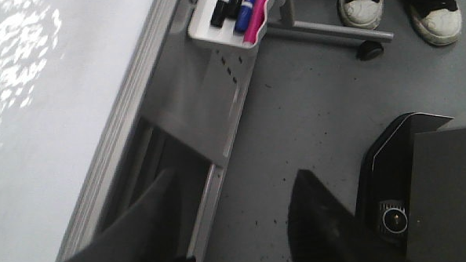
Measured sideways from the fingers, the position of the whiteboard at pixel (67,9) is 4 in to the left.
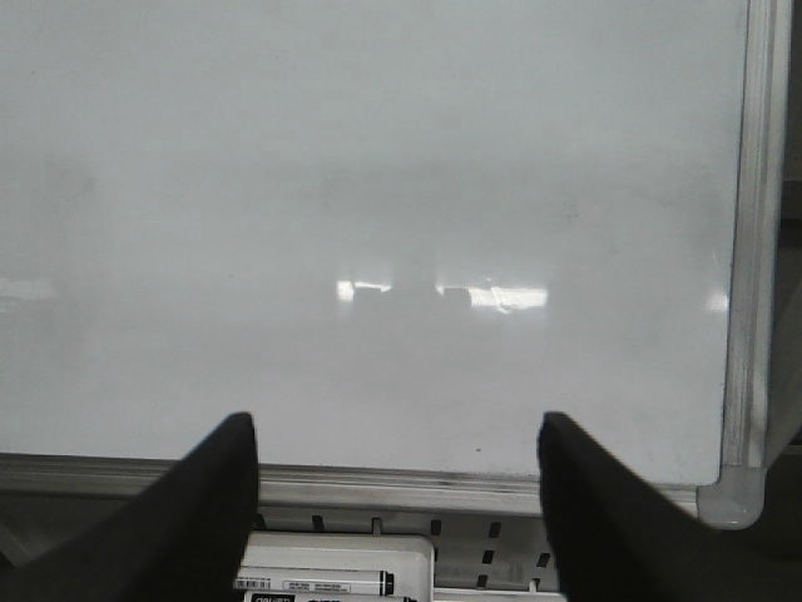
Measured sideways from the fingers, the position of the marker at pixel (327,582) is 2 in to the left.
